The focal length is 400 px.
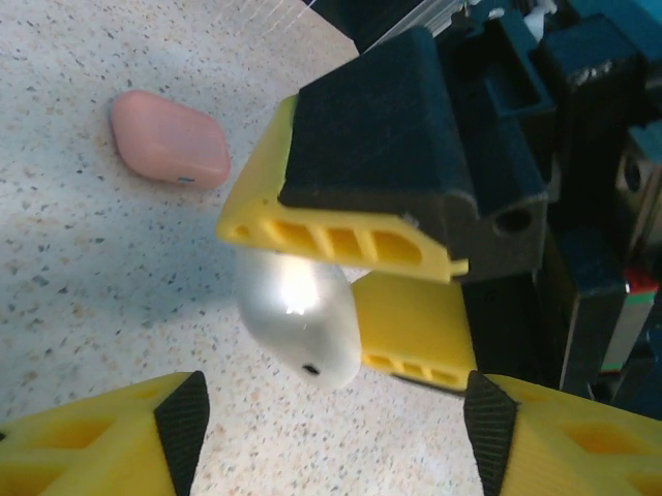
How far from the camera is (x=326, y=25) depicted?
1.814ft

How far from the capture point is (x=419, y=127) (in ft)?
0.235

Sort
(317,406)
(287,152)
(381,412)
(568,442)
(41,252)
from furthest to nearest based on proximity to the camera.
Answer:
(381,412)
(317,406)
(41,252)
(287,152)
(568,442)

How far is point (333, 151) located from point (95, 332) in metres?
0.119

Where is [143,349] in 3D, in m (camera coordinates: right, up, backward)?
(-0.072, -0.040, -0.154)

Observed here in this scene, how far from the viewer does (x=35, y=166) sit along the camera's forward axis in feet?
0.506

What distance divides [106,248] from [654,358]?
0.184m

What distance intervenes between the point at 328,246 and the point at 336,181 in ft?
0.063

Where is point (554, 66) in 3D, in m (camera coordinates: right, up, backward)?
(0.041, 0.033, -0.073)

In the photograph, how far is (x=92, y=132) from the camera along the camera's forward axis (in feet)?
0.596

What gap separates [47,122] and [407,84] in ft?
0.525

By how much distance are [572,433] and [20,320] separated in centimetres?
15.3

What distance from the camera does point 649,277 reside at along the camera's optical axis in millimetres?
75

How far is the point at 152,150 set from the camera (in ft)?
0.593

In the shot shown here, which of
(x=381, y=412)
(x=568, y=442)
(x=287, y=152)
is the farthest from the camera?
(x=381, y=412)

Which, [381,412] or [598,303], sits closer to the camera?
[598,303]

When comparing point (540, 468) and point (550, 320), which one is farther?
point (550, 320)

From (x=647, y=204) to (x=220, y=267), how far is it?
17.7 cm

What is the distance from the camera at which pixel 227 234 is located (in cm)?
9.9

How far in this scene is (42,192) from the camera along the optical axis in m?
0.152

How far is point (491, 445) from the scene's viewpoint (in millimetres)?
81

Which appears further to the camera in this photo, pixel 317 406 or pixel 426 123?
pixel 317 406

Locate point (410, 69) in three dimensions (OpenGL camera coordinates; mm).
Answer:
(17, 37, -84)
